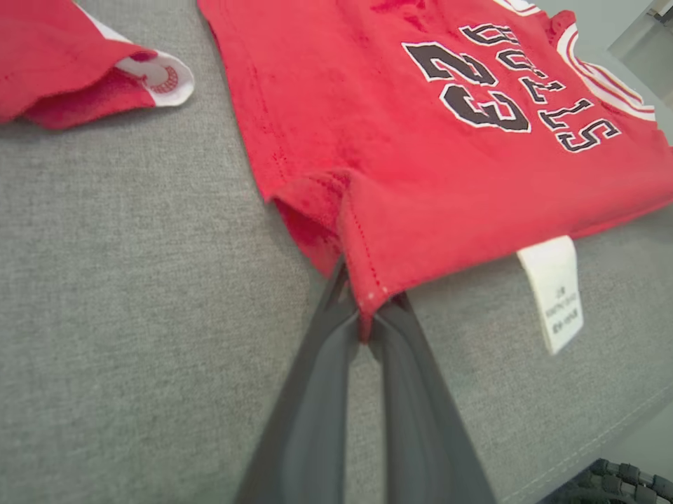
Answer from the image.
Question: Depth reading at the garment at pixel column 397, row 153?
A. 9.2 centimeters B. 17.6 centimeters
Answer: B

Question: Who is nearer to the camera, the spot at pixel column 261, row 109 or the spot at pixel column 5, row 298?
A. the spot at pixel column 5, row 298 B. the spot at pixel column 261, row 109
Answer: A

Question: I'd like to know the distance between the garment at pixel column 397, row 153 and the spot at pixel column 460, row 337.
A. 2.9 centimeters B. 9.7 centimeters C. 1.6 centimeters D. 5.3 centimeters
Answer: B

